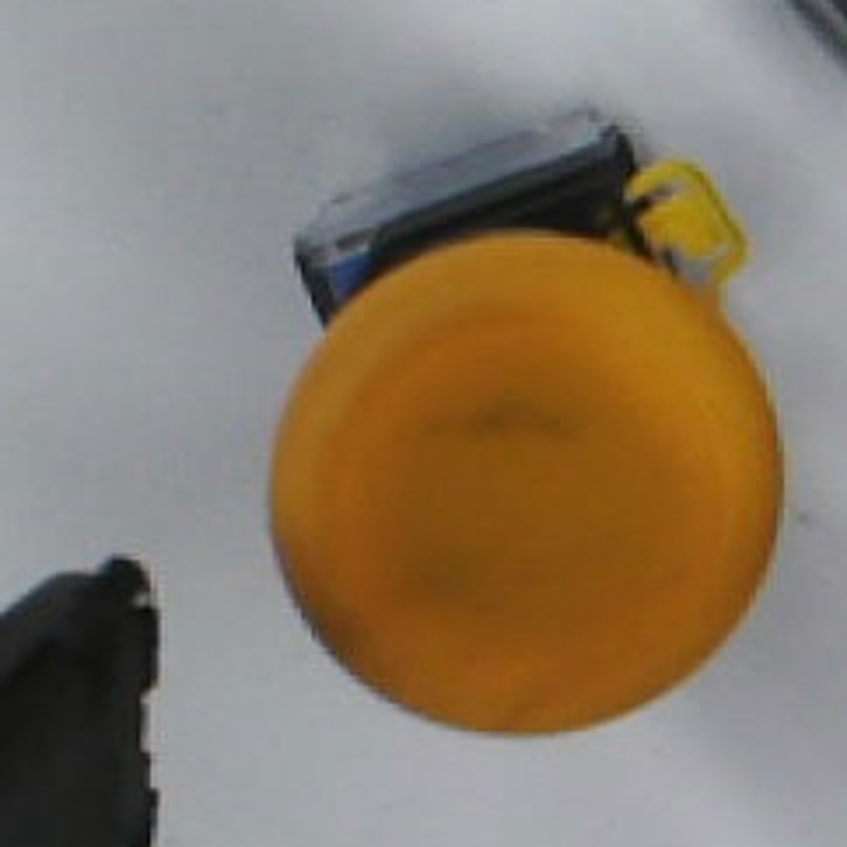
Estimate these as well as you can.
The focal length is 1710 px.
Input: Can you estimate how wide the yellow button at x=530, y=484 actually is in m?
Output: 0.038
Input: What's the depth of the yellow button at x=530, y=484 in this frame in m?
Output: 0.125
